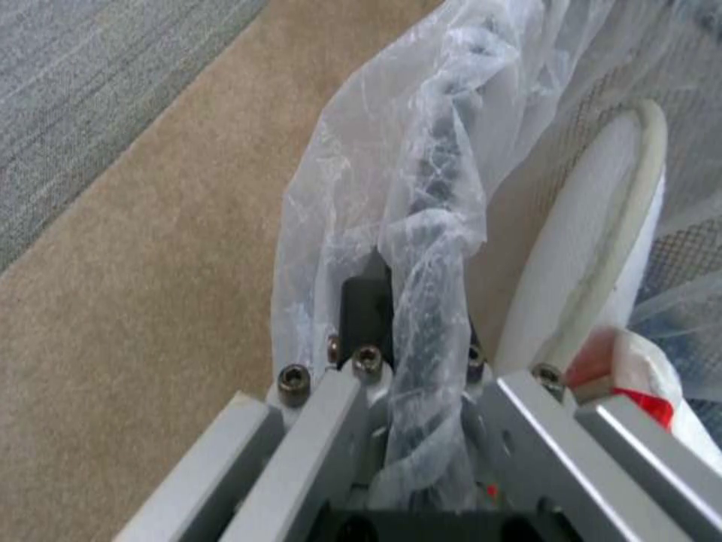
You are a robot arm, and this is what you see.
> distance camera the point at [150, 318]
Round it. Spell it out.
thirty-nine centimetres
> How much extra distance from the camera does the point at [150, 142] have compared with the point at [168, 455]? Round it. Spell it out.
fifteen centimetres
> Of the point at [270, 59] and the point at [49, 266], which lies nearer to the camera?
the point at [49, 266]
> I want to know how far the point at [168, 455] is from the point at [160, 198]. Round it. Spell it out.
twenty-four centimetres
> What's the camera depth reading for the point at [71, 357]? Round it. Spell it out.
thirty-six centimetres
> What distance is the point at [160, 198] from the camera at? Round it. Spell it out.
forty-six centimetres
> From the point at [150, 142], how far is the point at [71, 357]? Round it. Spell it out.
twenty-four centimetres
